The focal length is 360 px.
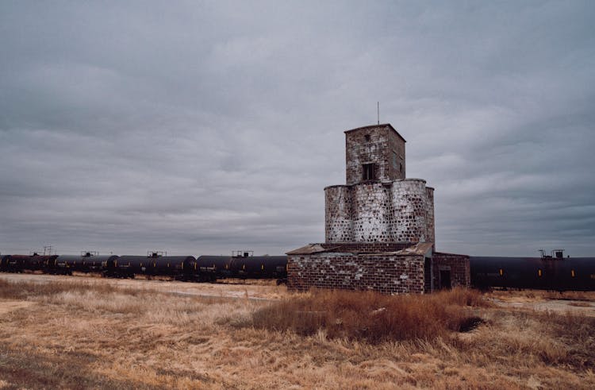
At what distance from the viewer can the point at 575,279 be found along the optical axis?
69.4 ft

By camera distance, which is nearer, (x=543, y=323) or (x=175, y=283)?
(x=543, y=323)

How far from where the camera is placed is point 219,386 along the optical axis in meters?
6.75

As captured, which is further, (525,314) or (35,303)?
(35,303)

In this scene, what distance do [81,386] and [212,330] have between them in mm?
4718

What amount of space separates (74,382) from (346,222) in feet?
62.6

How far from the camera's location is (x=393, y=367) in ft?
24.6

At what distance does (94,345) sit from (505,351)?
1046cm

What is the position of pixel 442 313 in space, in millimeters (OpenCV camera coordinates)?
(4367, 3565, 10852)

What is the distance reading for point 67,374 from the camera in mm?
7051

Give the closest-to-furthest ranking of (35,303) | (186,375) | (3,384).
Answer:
(3,384) → (186,375) → (35,303)

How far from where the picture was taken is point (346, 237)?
942 inches

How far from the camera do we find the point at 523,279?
22.4m

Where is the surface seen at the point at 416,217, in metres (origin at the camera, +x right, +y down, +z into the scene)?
(7.22, 1.35, 21.91)

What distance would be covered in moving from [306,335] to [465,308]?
6.80m

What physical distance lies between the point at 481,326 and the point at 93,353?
1061 centimetres

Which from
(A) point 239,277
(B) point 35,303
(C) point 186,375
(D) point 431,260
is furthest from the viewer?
(A) point 239,277

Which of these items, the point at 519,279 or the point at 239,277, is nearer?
the point at 519,279

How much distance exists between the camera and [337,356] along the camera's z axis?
27.8 feet

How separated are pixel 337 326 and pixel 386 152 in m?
16.1

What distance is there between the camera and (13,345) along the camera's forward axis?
9.46 metres

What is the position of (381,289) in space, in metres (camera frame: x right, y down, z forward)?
(4.08, 4.55, 17.36)

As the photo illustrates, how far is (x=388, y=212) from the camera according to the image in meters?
22.9
